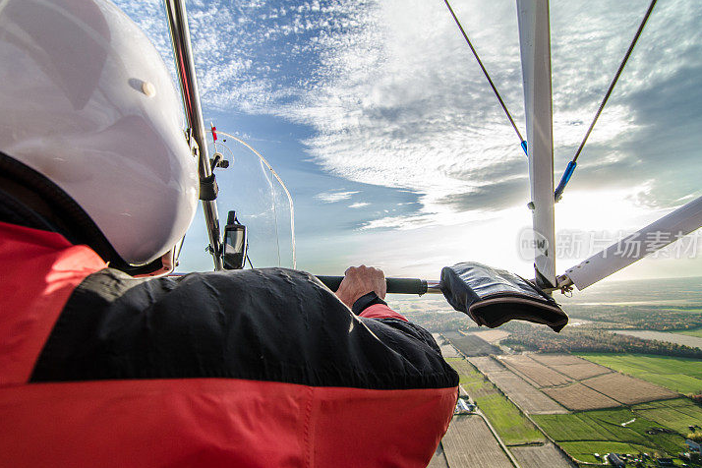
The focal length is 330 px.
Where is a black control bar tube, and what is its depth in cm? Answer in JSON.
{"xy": [391, 285], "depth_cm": 70.8}
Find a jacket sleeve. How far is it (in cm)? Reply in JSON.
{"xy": [267, 345], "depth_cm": 30.0}
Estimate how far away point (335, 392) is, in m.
0.311
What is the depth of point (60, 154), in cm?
41.5
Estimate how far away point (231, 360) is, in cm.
28.6
